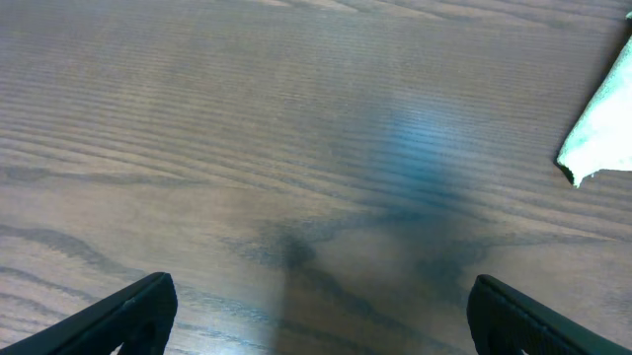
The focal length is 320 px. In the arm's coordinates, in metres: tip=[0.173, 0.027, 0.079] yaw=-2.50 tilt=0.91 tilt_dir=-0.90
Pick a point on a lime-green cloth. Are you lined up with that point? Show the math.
Lime-green cloth: at (597, 144)
Going straight down, the gripper lands at: (321, 311)
Offset right in the picture ≈ 0.186 m
Offset up in the picture ≈ 0.103 m
Picture right, in the arm's axes = (cos(yaw), sin(yaw)) = (cos(-2.50), sin(-2.50)) = (-0.801, -0.598)
Picture up, in the arm's axes = (-sin(yaw), cos(yaw)) = (0.598, -0.801)
Move = offset right × picture right + offset up × picture up = 0.186 × (-0.801, -0.598) + 0.103 × (0.598, -0.801) = (-0.087, -0.194) m
New position = tip + move = (0.173, 0.027) + (-0.087, -0.194) = (0.086, -0.167) m
Distance to move = √((-0.087)² + (-0.194)²) = 0.213 m
Lined up (within 0.02 m)? 0.213 ≥ 0.02, so no
